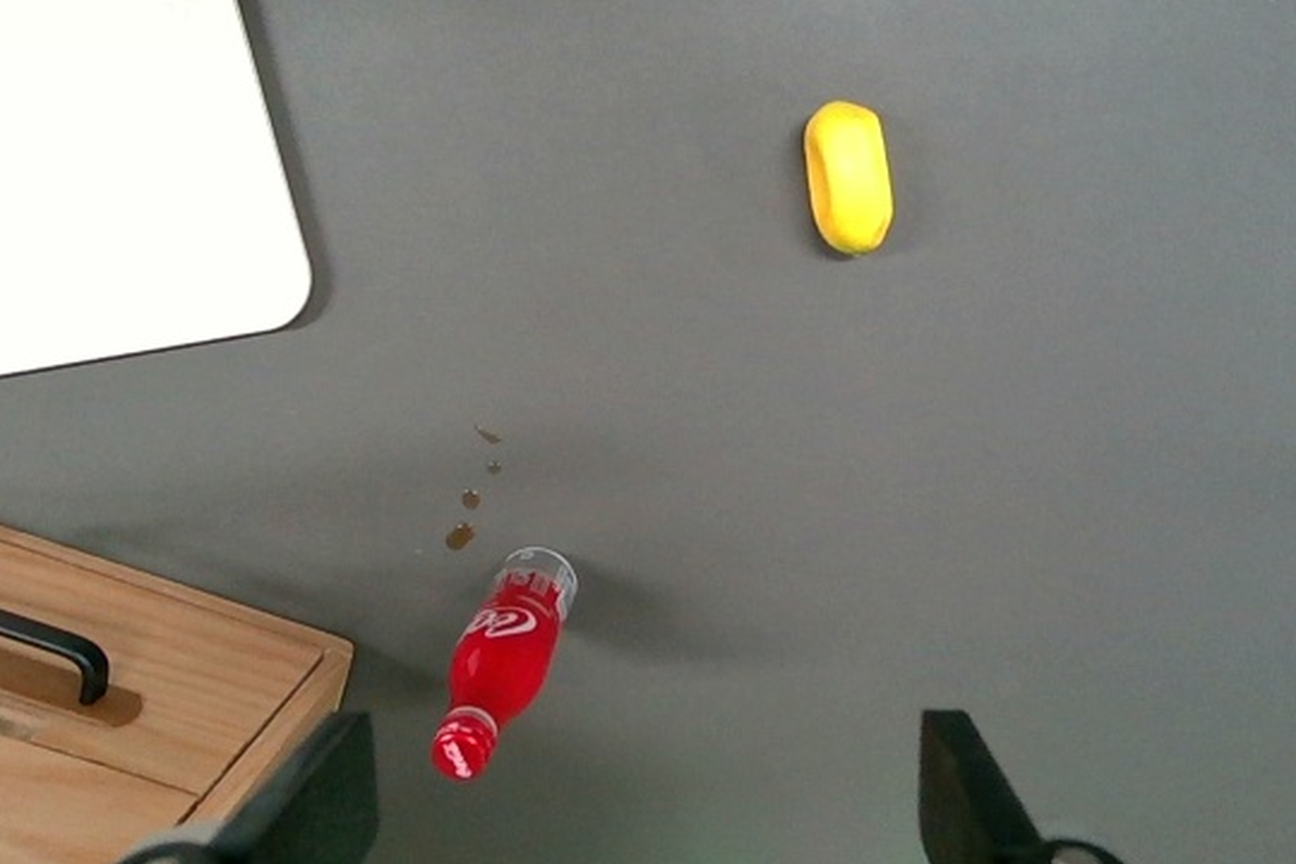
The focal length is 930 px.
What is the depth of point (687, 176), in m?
0.545
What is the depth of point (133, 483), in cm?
60.5
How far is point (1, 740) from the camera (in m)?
0.458
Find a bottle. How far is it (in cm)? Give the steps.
Position in the image: (505, 651)
Edges: (460, 643), (541, 684)
Apparent size = √((541 - 460)² + (684 - 643)²) = 91 px
Real size ≈ 5.0 cm
Depth = focal length · real size / apparent size = 930 · 5.0 / 91 = 51.1 cm
